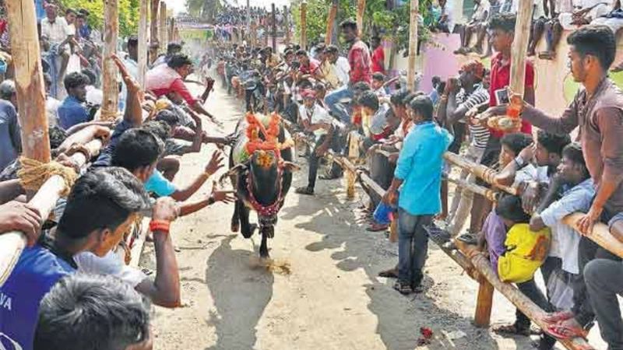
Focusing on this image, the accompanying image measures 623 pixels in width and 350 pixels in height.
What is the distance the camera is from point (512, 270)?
4555 millimetres

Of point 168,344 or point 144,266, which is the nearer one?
point 168,344

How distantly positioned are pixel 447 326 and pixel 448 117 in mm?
3120

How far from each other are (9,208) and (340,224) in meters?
6.38

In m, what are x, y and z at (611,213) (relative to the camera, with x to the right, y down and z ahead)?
(1.82, 0.23, 3.68)

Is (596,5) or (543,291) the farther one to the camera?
(596,5)

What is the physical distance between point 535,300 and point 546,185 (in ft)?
3.38

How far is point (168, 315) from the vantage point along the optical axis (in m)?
5.59

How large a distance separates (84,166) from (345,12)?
14.7 metres

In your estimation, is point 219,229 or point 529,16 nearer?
point 529,16

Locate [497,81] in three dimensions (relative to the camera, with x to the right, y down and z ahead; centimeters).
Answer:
(183, -93, 600)

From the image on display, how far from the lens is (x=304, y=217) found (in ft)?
29.2

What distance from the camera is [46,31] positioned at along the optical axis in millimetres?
14492

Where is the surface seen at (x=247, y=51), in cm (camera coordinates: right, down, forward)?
(-319, -613, 3017)

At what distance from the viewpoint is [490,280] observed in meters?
4.84

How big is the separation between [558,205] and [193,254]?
4617mm

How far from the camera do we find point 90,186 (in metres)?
2.75

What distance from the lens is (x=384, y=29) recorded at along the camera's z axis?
54.6 feet

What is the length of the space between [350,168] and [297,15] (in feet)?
51.6

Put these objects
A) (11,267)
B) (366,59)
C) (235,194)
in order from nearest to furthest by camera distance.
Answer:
1. (11,267)
2. (235,194)
3. (366,59)

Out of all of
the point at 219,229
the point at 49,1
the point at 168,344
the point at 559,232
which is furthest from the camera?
the point at 49,1

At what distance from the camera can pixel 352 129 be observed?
9.77 meters

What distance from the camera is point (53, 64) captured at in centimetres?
1257
